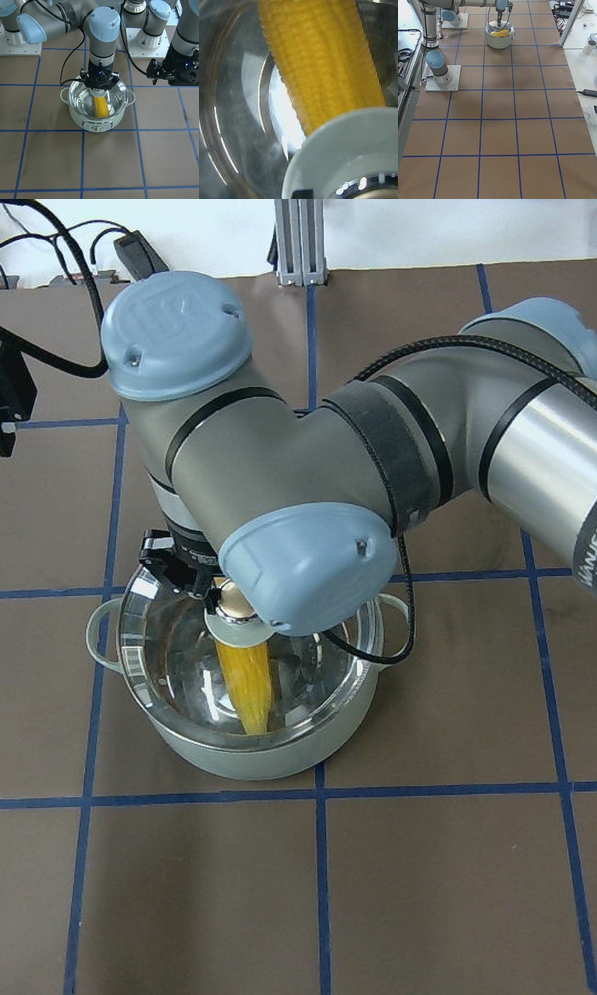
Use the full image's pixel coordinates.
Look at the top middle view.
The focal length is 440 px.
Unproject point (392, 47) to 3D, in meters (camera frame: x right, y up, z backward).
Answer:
(0.059, 0.032, -0.267)

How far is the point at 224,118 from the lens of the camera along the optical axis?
25.2cm

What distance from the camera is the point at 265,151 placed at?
0.271 meters

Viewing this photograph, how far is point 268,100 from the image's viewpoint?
10.47 inches

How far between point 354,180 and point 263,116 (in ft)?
0.432

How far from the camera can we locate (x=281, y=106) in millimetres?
266

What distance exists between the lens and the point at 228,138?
0.257m

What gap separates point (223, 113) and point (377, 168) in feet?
0.414

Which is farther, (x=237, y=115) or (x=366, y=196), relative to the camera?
(x=237, y=115)

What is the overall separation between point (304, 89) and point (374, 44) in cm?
6.6

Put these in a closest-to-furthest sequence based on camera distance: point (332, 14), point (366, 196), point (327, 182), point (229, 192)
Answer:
point (366, 196) < point (327, 182) < point (332, 14) < point (229, 192)

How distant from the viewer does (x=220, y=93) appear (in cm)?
24.5

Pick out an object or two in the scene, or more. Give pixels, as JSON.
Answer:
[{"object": "glass", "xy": [318, 52]}]

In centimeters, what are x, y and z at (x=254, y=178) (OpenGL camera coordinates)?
(-2.5, -4.6, -27.0)

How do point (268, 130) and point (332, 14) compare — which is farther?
point (268, 130)

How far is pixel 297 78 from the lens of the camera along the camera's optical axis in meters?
0.228

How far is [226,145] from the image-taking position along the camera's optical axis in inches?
10.11
